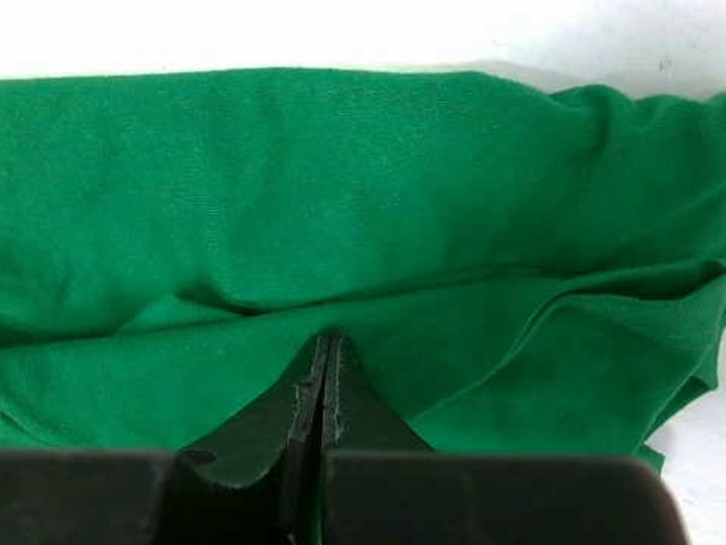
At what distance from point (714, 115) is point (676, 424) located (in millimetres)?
98

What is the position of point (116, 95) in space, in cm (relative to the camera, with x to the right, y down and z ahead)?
(-6.0, -4.3, 14.4)

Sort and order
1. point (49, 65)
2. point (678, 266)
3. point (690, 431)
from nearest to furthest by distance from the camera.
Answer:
point (678, 266)
point (49, 65)
point (690, 431)

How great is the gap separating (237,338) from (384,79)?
73 millimetres

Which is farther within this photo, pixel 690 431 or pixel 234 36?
pixel 690 431

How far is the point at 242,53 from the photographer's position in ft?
0.474

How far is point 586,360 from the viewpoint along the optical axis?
14.9cm

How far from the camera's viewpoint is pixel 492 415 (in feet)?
0.520

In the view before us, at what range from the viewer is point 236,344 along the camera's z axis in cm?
15.0

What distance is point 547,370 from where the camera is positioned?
0.498 ft

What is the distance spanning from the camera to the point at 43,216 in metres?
0.158

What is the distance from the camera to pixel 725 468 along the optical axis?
0.183 meters

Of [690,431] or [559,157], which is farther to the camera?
[690,431]

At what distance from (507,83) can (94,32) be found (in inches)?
3.96

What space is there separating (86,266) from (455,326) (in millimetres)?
102

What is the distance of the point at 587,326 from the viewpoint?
5.68 inches

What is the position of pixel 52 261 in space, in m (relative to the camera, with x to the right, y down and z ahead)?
(-0.087, -0.003, 0.163)

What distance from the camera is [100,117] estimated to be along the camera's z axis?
0.145 m

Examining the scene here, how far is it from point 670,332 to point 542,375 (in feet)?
0.107

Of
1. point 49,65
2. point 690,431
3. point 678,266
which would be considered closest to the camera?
point 678,266

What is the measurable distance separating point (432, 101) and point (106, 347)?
10.0cm

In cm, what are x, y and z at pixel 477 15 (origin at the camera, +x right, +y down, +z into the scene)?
(2.7, -6.0, 13.9)

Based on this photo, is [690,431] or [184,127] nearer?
[184,127]
